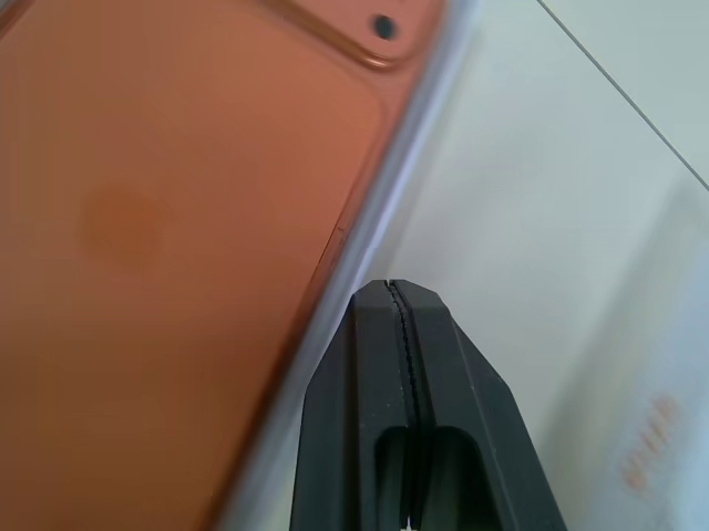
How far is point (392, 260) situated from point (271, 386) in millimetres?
41

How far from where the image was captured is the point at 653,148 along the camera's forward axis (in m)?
0.140

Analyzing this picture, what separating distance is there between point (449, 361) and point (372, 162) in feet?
0.154

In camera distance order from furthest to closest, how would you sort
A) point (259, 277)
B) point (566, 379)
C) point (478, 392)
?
point (566, 379) → point (259, 277) → point (478, 392)

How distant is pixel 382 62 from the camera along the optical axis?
9.9cm

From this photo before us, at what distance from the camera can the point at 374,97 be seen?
0.317ft

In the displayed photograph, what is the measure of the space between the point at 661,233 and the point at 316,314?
0.118 meters

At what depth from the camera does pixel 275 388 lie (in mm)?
82

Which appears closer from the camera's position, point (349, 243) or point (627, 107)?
point (349, 243)

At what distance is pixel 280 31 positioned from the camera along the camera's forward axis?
0.305 feet

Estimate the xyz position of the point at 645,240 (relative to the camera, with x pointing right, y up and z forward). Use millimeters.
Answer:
(92, 8, 134)

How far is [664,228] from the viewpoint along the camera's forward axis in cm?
13.7

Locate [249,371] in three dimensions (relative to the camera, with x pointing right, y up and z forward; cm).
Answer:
(-1.8, -2.0, 8.0)

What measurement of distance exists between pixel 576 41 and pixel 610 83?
17 millimetres

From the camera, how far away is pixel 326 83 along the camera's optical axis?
93 millimetres

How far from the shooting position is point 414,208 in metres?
0.108

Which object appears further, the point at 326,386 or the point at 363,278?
the point at 363,278

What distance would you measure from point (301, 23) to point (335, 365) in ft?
0.241

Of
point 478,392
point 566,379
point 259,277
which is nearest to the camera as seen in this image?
point 478,392

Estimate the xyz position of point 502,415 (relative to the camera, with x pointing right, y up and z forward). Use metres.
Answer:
(0.021, -0.021, 0.060)

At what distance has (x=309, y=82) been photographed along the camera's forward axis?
92mm

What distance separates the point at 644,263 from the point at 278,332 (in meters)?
0.116
